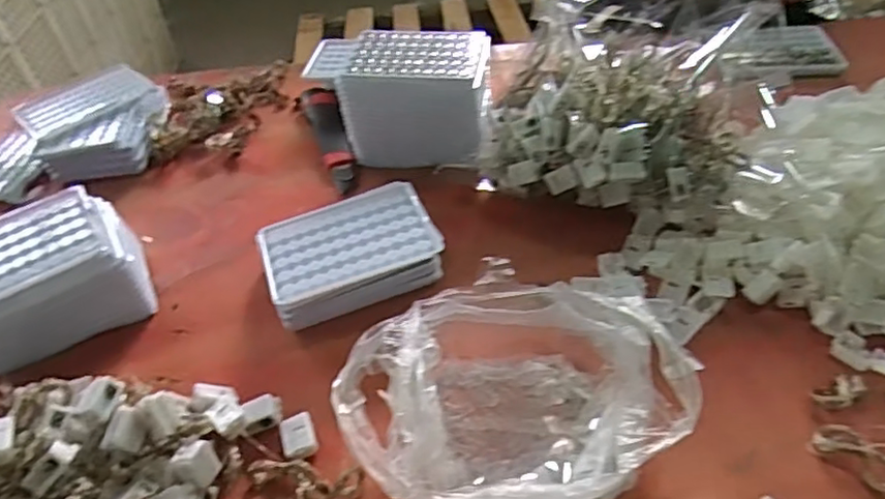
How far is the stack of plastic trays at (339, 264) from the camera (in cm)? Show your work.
Edges: (267, 288), (438, 228)
Actual span ~ 14.5 cm
Span in the image = sqrt((438 - 267)**2 + (288 - 228)**2) = 181 px
Focal length ~ 660 px
Depth = focal length * actual span / span in the image = 660 * 14.5 / 181 = 52.9 cm
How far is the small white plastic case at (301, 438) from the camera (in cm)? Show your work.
Edges: (293, 415), (305, 458)
Actual span ~ 2.9 cm
Span in the image = sqrt((305 - 293)**2 + (458 - 415)**2) = 45 px
Depth = focal length * actual span / span in the image = 660 * 2.9 / 45 = 42.5 cm
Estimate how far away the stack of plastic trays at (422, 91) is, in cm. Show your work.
Edges: (334, 87), (486, 87)
Actual span ~ 14.8 cm
Span in the image = 486 - 334 = 152 px
Depth = focal length * actual span / span in the image = 660 * 14.8 / 152 = 64.3 cm
